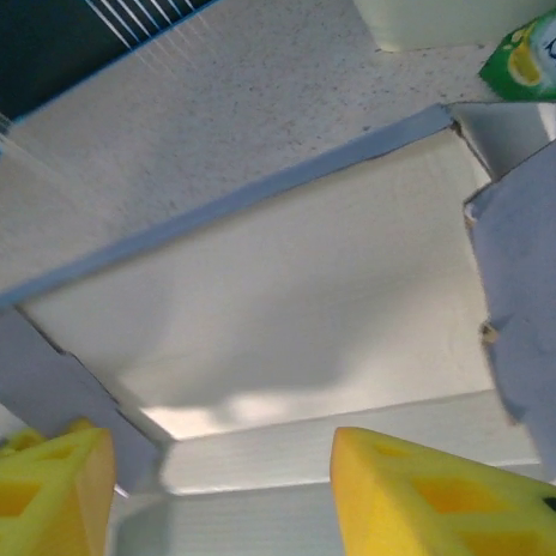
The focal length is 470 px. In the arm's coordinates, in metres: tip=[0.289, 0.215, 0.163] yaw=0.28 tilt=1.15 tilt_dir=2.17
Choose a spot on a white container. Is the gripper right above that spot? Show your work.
White container: pixel (406, 17)
Where the gripper would land: (431, 521)
Gap right in the picture ≈ 0.064 m, after correcting for the viewing angle (in raw pixels, the point is left of the landing spot)
Gap up in the picture ≈ 0.271 m
Picture right, in the arm's axes = (cos(yaw), sin(yaw)) = (cos(0.28), sin(0.28)) = (0.961, 0.276)
Picture up, in the arm's axes = (-sin(yaw), cos(yaw)) = (-0.276, 0.961)
Move = gap right × picture right + gap up × picture up = 0.064 × (0.961, 0.276) + 0.271 × (-0.276, 0.961) = (-0.013, 0.278) m
Target = tip + move = (0.289, 0.215) + (-0.013, 0.278) = (0.276, 0.493) m
Distance to move = √((-0.013)² + 0.278²) = 0.278 m
Lined up (within 0.02 m)? 0.278 ≥ 0.02, so no
